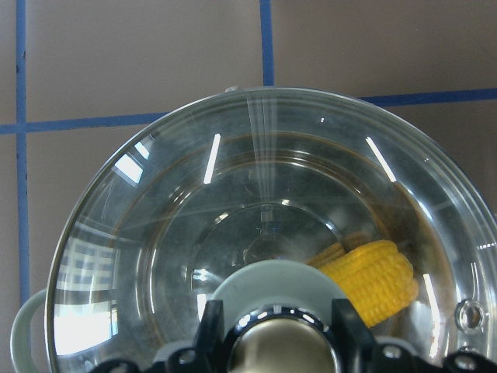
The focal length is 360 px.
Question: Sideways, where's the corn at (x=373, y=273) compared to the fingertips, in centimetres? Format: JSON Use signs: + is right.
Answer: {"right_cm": 6.6}

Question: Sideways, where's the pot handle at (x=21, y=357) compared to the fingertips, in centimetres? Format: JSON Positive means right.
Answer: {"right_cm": -14.7}

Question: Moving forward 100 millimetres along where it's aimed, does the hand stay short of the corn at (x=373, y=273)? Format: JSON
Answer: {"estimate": false}

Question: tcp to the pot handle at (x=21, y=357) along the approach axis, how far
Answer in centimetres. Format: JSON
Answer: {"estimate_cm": 4.7}

